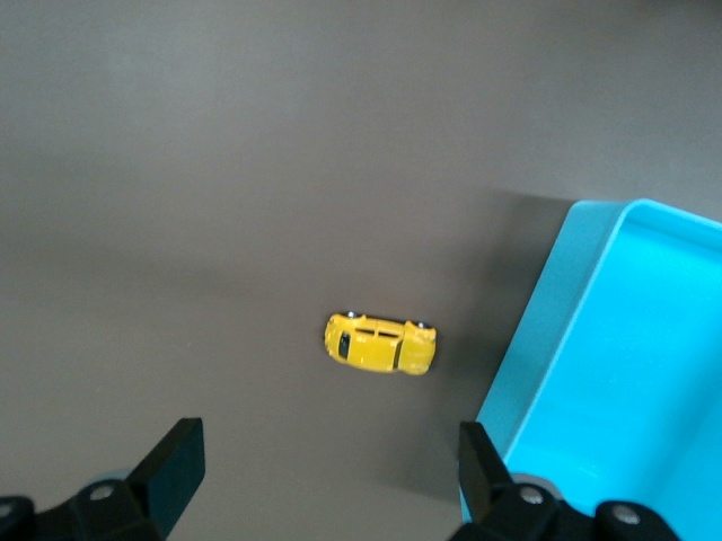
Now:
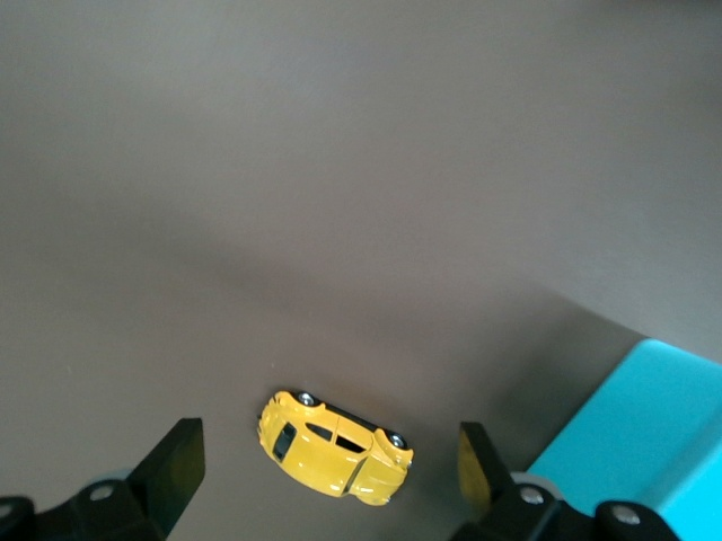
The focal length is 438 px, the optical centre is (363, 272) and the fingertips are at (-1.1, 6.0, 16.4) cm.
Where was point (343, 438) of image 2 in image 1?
[383, 332]
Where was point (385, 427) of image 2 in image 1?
[411, 320]
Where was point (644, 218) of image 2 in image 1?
[547, 118]
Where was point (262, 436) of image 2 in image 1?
[329, 348]
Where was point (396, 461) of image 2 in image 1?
[424, 338]
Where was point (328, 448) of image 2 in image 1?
[374, 341]
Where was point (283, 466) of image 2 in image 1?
[348, 362]
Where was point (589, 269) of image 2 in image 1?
[519, 166]
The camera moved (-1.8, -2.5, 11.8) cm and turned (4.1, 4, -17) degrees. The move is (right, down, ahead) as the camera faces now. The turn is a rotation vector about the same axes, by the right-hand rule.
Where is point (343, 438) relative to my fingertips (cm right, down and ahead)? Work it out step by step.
Same point in image 1: (383, 332)
Lens distortion: small
With the camera's turn undone = (383, 332) rotated by (-4.1, -4, 17) degrees = (330, 363)
Disparity in y = 363 − 438 = -75 px
Pixels from centre = 363 − 272 = 91 px
Depth = (focal length × move down − pixels from centre × move ahead) ÷ disparity = (438 × (-2.5) − 91 × 11.8) ÷ (-75) = (-1095 − 1073.8) ÷ (-75) = -2168.8 ÷ (-75) = 28.9 cm
Right of the camera = (x − centre x) × depth ÷ focal length = (343 − 363) × 28.9 ÷ 438 = -1.3 cm
Down from the camera = (y − centre y) × depth ÷ focal length = (438 − 272) × 28.9 ÷ 438 = 11.0 cm
Offset = (right, down, depth) − fingertips = (-1.3, 11.0, 28.9) − (-1.1, 6.0, 16.4) = (-0.2, 5.0, 12.5) cm
Is that point where the fingertips would close? no
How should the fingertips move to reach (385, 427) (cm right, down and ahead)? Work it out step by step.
Same point in image 1: (411, 320)
Lens distortion: small
With the camera's turn undone = (411, 320) rotated by (-4.1, -4, 17) degrees = (360, 359)
Disparity in y = 359 − 427 = -68 px
Pixels from centre = 359 − 272 = 87 px
Depth = (focal length × move down − pixels from centre × move ahead) ÷ disparity = (438 × (-2.5) − 87 × 11.8) ÷ (-68) = (-1095 − 1026.6) ÷ (-68) = -2121.6 ÷ (-68) = 31.2 cm
Right of the camera = (x − centre x) × depth ÷ focal length = (385 − 363) × 31.2 ÷ 438 = 1.6 cm
Down from the camera = (y − centre y) × depth ÷ focal length = (427 − 272) × 31.2 ÷ 438 = 11.0 cm
Offset = (right, down, depth) − fingertips = (1.6, 11.0, 31.2) − (-1.1, 6.0, 16.4) = (2.7, 5.0, 14.8) cm
Is that point where the fingertips would close? no
